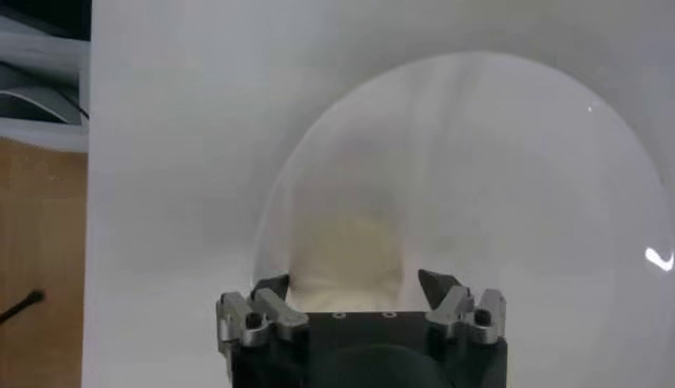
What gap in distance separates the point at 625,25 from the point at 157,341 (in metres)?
0.419

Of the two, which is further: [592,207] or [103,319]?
[592,207]

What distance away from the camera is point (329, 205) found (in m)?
0.243

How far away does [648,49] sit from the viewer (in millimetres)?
271

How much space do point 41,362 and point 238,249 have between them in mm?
1122

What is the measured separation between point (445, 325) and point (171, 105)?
0.212 m

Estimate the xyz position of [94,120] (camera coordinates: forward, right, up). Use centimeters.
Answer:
(22.5, -16.1, 5.2)

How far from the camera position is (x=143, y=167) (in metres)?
0.230

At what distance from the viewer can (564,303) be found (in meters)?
0.271

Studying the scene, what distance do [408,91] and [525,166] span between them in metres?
0.106

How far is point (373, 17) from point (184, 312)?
0.244 meters

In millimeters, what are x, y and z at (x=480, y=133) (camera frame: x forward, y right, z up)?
(254, 103, 49)

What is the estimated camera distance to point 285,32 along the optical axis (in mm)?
236

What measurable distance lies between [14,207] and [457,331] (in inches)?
47.46

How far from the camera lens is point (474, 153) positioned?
0.255m

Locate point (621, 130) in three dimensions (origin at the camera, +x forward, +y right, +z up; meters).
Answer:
(0.267, 0.218, 0.054)

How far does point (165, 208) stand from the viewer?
233 millimetres

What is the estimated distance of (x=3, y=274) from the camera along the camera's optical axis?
0.931 m

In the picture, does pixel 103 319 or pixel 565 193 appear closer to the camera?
pixel 103 319

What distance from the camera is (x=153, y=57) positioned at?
227 mm

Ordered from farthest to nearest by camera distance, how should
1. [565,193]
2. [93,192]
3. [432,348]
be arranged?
1. [565,193]
2. [93,192]
3. [432,348]

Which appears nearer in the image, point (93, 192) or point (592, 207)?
point (93, 192)

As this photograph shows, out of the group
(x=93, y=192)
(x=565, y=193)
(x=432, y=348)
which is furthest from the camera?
(x=565, y=193)
